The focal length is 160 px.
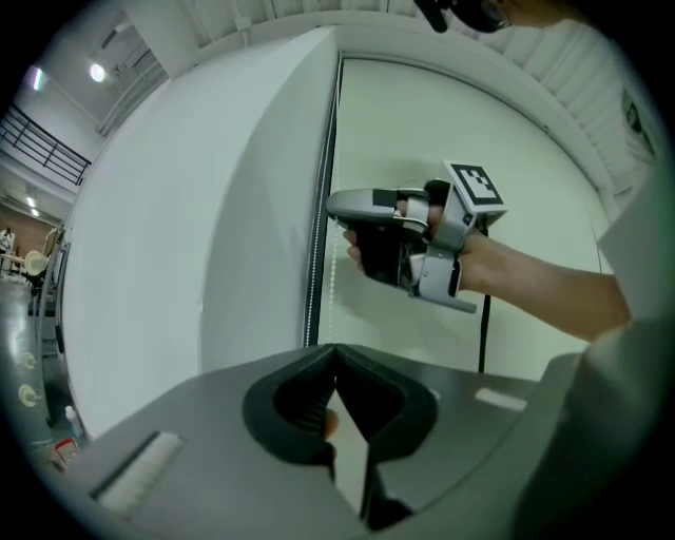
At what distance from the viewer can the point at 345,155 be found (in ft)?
0.973

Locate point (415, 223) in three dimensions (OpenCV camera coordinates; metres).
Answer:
(0.071, -0.042, 0.133)

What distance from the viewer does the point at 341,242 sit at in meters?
0.268

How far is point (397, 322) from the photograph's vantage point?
9.32 inches

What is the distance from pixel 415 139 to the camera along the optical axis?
0.304m

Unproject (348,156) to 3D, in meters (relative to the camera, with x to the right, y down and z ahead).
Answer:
(0.025, -0.239, 0.296)

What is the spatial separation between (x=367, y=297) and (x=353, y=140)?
13.57 inches

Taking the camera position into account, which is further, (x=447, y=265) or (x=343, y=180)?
(x=343, y=180)

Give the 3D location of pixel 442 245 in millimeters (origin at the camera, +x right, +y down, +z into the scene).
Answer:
(92, -21, 123)

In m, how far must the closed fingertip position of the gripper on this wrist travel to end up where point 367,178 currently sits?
0.292

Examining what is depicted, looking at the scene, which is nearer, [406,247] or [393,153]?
[406,247]

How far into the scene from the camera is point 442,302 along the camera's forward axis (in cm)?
12.3

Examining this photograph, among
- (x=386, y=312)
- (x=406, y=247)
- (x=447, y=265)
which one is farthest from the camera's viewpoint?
(x=386, y=312)

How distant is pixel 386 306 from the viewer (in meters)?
0.241

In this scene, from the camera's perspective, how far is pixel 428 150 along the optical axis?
0.296m

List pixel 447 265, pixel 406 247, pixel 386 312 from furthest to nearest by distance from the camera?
pixel 386 312, pixel 406 247, pixel 447 265

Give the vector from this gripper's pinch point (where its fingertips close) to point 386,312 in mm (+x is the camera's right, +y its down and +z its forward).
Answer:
(70, 15, 129)

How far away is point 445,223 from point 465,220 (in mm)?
18

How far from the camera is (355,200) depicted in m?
0.144

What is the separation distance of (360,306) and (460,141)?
1.714 ft

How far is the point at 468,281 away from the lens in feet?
0.443

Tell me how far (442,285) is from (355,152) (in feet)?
1.057

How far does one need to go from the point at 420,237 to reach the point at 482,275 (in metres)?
0.078

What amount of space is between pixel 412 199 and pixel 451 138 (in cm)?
42.5

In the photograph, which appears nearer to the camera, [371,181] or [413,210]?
[413,210]
